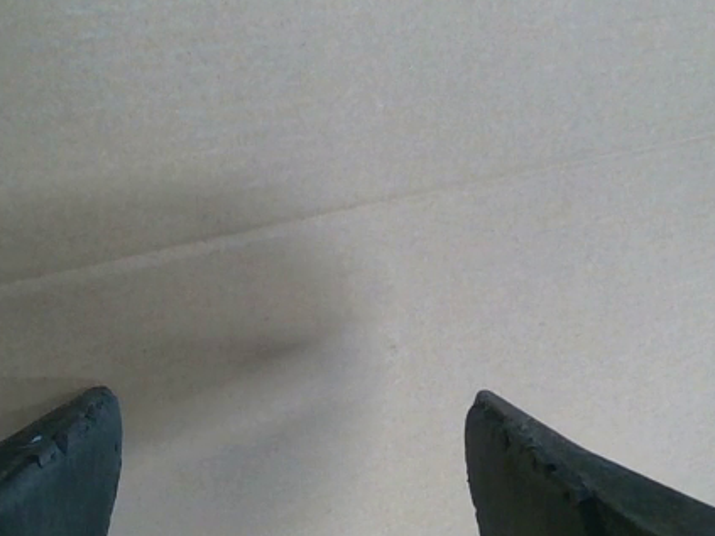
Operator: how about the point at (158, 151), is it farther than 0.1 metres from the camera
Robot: yes
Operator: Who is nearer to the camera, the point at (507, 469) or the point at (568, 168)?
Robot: Looks like the point at (507, 469).
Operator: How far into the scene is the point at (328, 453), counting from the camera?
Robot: The camera is 0.179 metres from the point at (328, 453).
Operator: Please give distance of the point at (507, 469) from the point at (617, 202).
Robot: Roughly 0.114 metres in a straight line.
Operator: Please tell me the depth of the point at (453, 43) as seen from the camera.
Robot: I'd say 0.164 metres.
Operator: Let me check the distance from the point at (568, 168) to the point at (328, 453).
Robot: Roughly 0.095 metres.
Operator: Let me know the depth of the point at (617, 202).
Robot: Looks like 0.208 metres.
